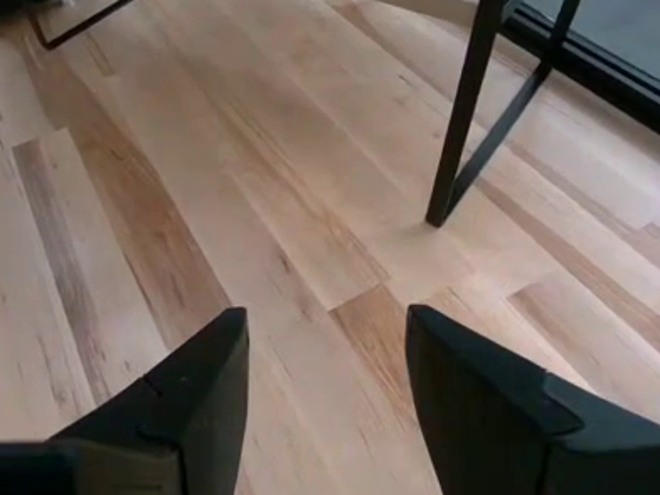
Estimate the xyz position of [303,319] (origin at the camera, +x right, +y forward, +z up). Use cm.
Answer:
(-1.5, 30.9, -4.0)

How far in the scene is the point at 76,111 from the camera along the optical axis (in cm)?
42.6

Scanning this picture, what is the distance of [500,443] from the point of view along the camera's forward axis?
0.07 metres

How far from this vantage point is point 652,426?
67mm

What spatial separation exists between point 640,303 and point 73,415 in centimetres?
31.0

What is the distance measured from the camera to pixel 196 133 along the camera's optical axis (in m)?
0.41

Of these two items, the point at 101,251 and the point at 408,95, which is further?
the point at 408,95

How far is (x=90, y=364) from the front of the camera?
0.29m

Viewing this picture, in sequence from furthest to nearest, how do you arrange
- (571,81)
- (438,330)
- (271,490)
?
(571,81) → (271,490) → (438,330)

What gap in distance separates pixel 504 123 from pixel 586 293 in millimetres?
149

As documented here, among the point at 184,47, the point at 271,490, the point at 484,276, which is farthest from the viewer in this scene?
the point at 184,47

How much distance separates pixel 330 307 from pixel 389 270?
44mm

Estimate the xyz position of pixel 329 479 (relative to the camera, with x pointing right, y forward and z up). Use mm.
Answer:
(-1, 256, -107)

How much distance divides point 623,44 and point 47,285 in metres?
2.23

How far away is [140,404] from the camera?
0.06m

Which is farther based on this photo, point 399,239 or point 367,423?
point 399,239

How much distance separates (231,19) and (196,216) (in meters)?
0.25

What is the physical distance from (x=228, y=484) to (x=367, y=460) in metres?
0.19

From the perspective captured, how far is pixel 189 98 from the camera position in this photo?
0.44m

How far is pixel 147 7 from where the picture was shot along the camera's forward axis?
52.8 centimetres

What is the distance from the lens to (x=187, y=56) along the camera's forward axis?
0.47 m

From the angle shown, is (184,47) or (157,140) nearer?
(157,140)

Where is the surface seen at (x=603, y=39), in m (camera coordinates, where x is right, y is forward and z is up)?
(0.988, 2.060, 0.758)
